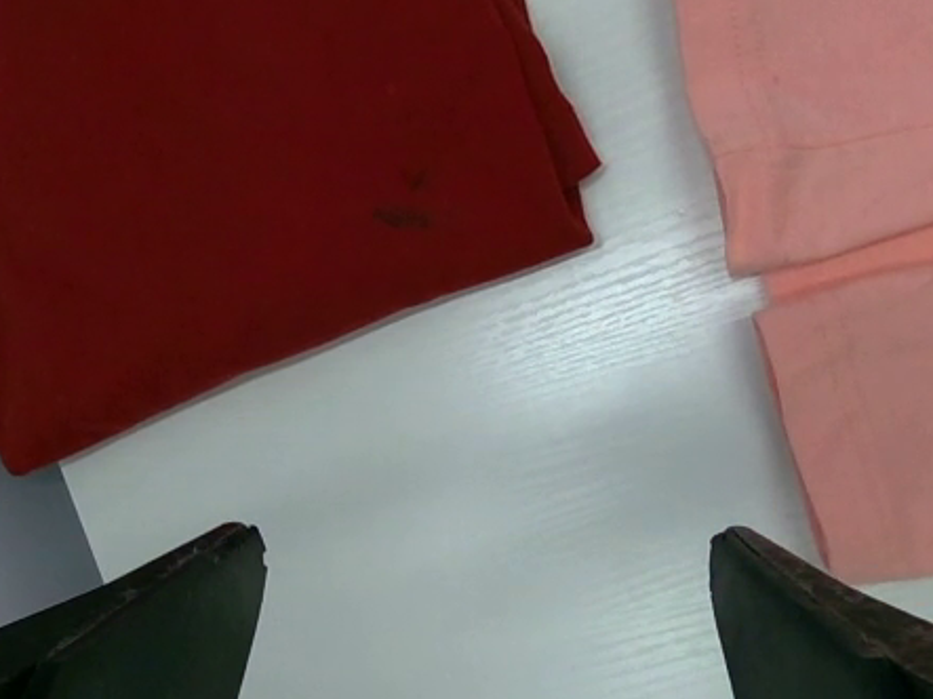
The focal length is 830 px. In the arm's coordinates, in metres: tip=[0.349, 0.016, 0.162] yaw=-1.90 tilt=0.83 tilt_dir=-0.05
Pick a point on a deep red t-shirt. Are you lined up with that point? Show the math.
Deep red t-shirt: at (192, 161)
Where the gripper would land if it went straight down: (616, 451)
Offset right in the image ≈ -0.144 m
Offset up in the image ≈ 0.103 m
Image right, in the arm's axes = (cos(yaw), sin(yaw)) = (cos(-1.90), sin(-1.90)) = (-0.323, -0.946)
Image up, in the arm's axes = (-sin(yaw), cos(yaw)) = (0.946, -0.323)
Move = offset right × image right + offset up × image up = -0.144 × (-0.323, -0.946) + 0.103 × (0.946, -0.323) = (0.144, 0.103) m
Goal = tip + move = (0.349, 0.016) + (0.144, 0.103) = (0.493, 0.119) m
Distance to move = √(0.144² + 0.103²) = 0.177 m
Lined up (within 0.02 m)? 0.177 ≥ 0.02, so no
